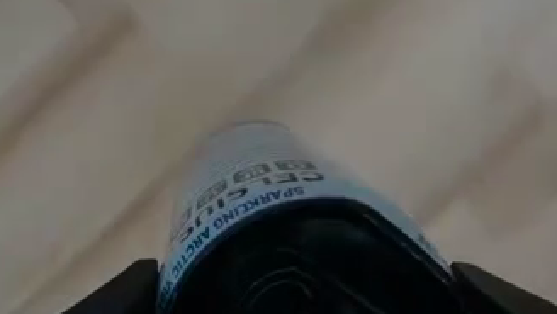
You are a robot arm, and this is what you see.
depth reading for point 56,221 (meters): 0.32
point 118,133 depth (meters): 0.32
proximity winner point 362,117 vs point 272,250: point 272,250
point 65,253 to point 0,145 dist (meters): 0.07
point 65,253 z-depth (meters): 0.32
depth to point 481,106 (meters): 0.35
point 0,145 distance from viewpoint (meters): 0.31
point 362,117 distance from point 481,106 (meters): 0.08
